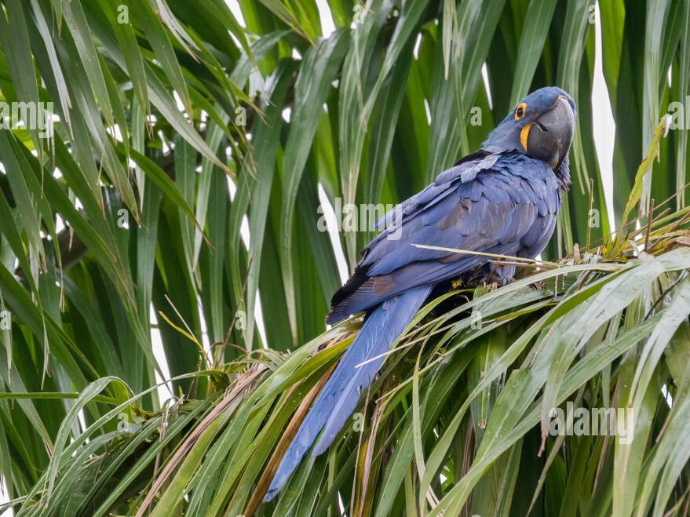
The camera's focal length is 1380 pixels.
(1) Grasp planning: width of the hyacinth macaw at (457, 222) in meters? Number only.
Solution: 0.23
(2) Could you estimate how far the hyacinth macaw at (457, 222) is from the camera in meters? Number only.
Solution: 2.33
